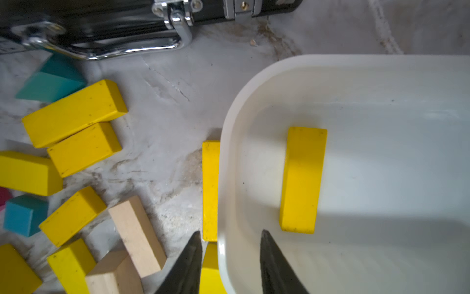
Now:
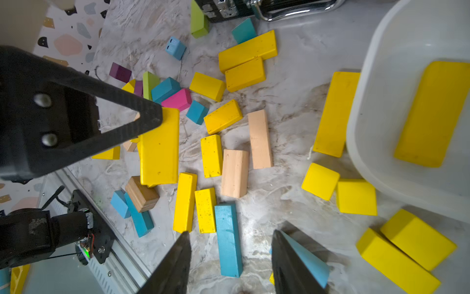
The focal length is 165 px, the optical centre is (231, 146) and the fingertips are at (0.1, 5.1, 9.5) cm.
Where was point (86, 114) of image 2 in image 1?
out of view
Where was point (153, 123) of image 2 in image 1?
out of view
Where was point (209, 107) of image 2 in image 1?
[47, 200]
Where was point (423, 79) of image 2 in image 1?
[288, 145]
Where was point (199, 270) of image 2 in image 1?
out of view
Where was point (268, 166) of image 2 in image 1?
[157, 270]
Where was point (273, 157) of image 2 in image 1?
[163, 249]
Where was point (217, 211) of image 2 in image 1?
out of view
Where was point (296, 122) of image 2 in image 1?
[179, 201]
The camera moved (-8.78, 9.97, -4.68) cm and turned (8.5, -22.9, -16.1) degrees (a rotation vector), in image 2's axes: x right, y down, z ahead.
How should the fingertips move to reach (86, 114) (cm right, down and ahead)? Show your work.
In image 1: out of view, so can't triangulate
Depth ≈ 13.3 cm
Right of the camera ≈ -11.7 cm
Down from the camera ≈ -2.4 cm
Offset = (right, down, depth) - fingertips = (-11.7, -2.4, 13.3) - (0.1, 5.1, 9.5) = (-11.8, -7.5, 3.8) cm
Would closing now pinch that exact spot? no
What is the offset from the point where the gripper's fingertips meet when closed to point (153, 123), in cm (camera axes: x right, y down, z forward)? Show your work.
In image 1: out of view, so can't triangulate
Depth ≈ 12.1 cm
Right of the camera ≈ -5.7 cm
Down from the camera ≈ -1.5 cm
Offset = (right, down, depth) - fingertips = (-5.7, -1.5, 12.1) - (0.1, 5.1, 9.5) = (-5.8, -6.6, 2.6) cm
Would closing now pinch that exact spot? no
